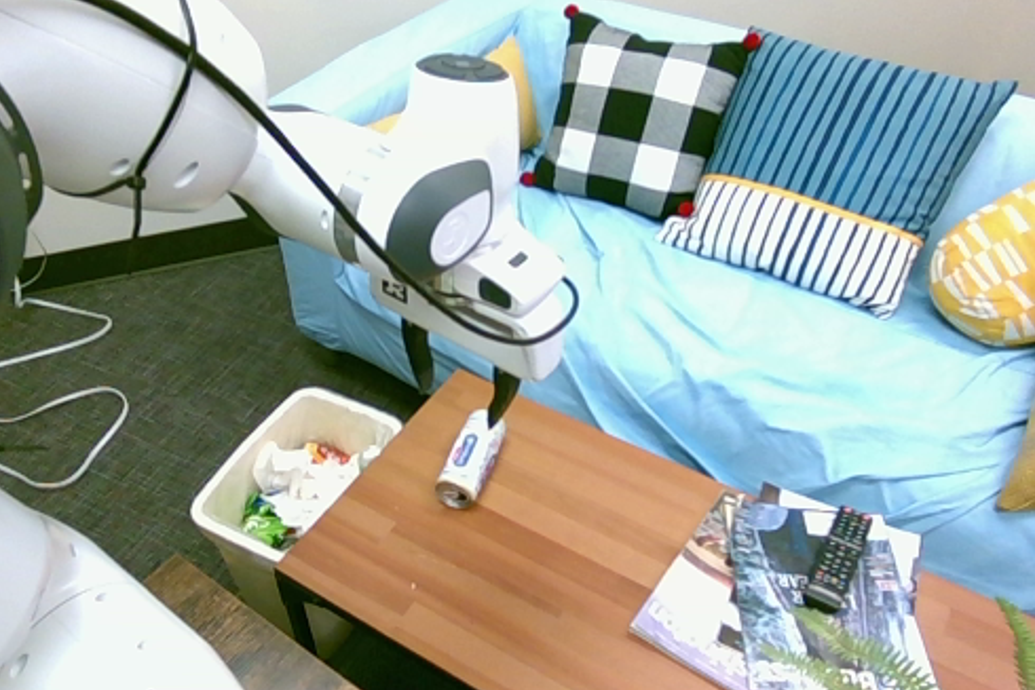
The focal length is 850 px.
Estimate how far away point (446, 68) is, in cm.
59.6
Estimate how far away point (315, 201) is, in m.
0.596
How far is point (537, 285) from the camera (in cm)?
68.3
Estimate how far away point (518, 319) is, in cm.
69.6
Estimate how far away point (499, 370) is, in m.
0.775
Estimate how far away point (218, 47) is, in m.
0.365
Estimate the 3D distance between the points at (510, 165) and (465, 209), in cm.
8.1
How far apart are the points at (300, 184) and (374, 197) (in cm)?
6.3
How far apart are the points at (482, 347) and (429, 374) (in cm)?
11.9
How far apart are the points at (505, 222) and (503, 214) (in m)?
0.008
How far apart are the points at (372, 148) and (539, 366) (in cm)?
23.7
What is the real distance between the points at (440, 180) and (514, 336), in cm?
18.9
